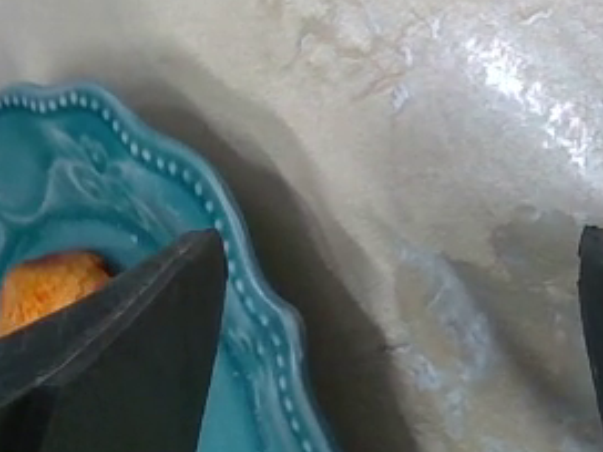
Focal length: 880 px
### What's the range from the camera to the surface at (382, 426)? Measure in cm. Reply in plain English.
The surface at (382, 426) has a depth from the camera of 18.8 centimetres.

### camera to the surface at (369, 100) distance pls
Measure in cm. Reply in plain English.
In camera coordinates, the surface at (369, 100) has a depth of 18.1 centimetres.

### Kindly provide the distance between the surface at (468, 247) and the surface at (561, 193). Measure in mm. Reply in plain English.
The real-world distance between the surface at (468, 247) and the surface at (561, 193) is approximately 23 millimetres.

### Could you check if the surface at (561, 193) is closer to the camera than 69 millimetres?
No.

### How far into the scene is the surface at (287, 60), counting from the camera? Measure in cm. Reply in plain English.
The range from the camera to the surface at (287, 60) is 19.7 centimetres.

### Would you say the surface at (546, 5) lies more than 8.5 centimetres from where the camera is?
Yes.

